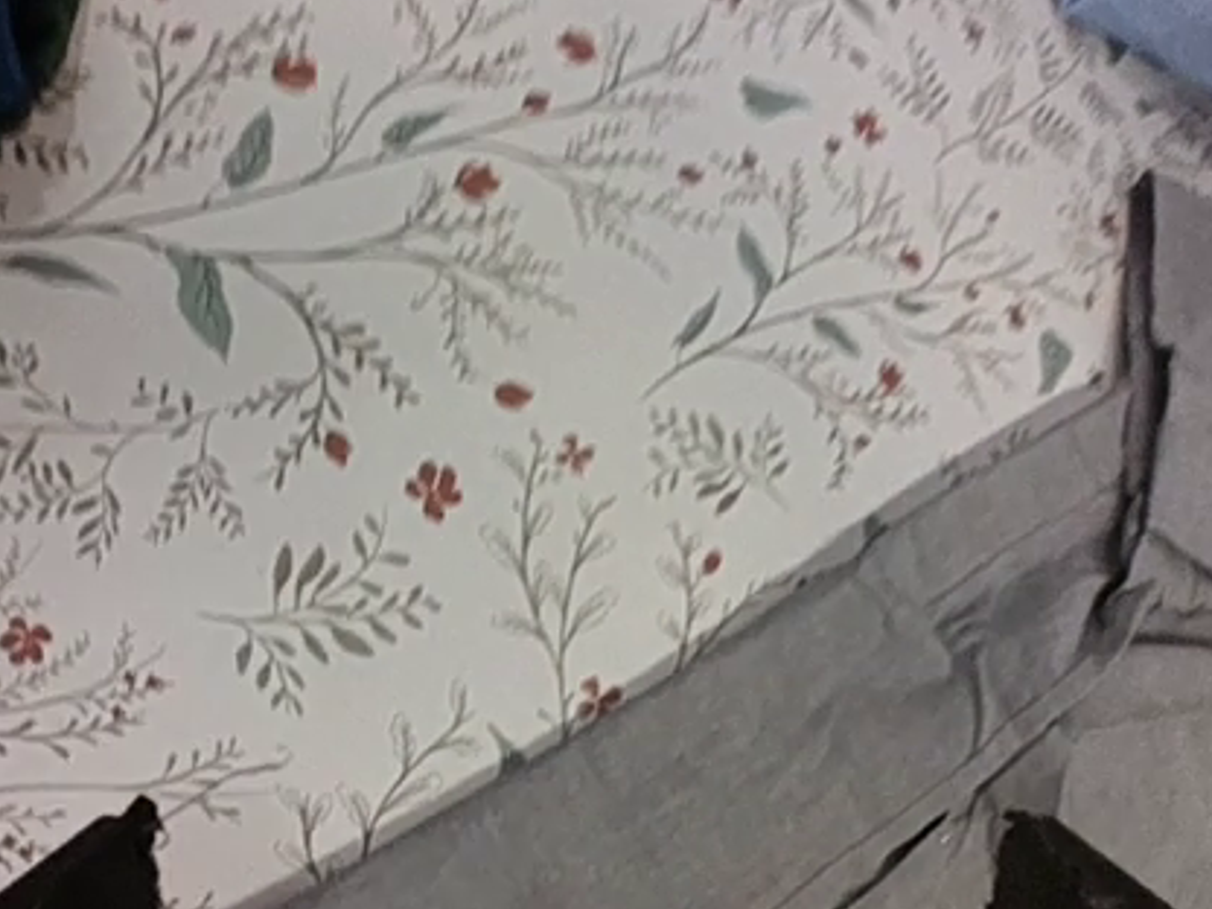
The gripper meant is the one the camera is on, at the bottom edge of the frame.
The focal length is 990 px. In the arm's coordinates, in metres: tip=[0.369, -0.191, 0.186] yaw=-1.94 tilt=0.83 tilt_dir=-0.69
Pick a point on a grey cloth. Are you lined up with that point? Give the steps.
Grey cloth: pixel (1134, 630)
Going straight down, the gripper lands at: (367, 773)
Error right in the image ≈ 0.293 m
Error up in the image ≈ 0.036 m
Image right, in the arm's axes = (cos(yaw), sin(yaw)) = (cos(-1.94), sin(-1.94)) = (-0.361, -0.933)
Image up, in the arm's axes = (-sin(yaw), cos(yaw)) = (0.933, -0.361)
Move = error right · image right + error up · image up = 0.293 · (-0.361, -0.933) + 0.036 · (0.933, -0.361) = (-0.072, -0.286) m
Target = tip + move = (0.369, -0.191) + (-0.072, -0.286) = (0.297, -0.477) m
Length of the move = √((-0.072)² + (-0.286)²) = 0.295 m
Lined up (within 0.02 m)? 0.295 ≥ 0.02, so no
